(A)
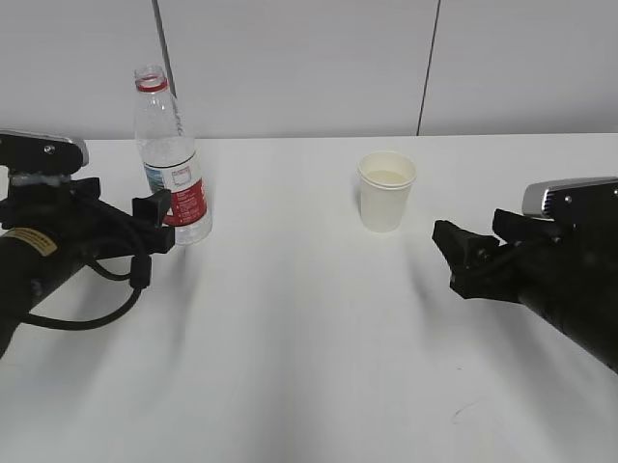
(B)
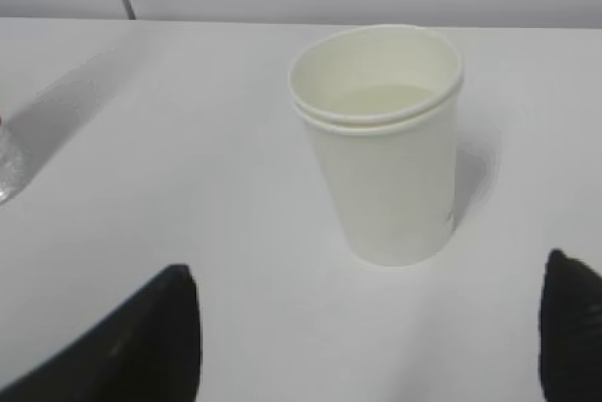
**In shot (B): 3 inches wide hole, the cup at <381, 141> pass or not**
yes

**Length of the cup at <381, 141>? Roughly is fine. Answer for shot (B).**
It measures roughly 4 inches.

